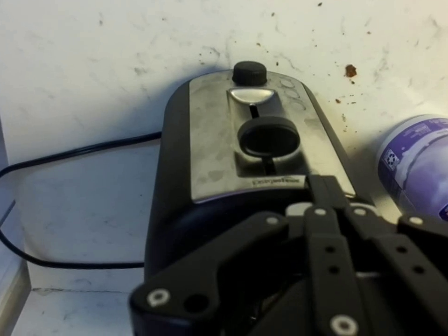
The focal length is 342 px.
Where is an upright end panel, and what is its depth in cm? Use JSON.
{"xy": [212, 140], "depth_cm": 22.6}
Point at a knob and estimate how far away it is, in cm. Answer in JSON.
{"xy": [249, 73], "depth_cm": 27.6}
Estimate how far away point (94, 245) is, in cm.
42.5
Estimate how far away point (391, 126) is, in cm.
38.5
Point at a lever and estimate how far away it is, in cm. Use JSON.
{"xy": [268, 138], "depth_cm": 20.6}
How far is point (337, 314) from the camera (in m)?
0.072
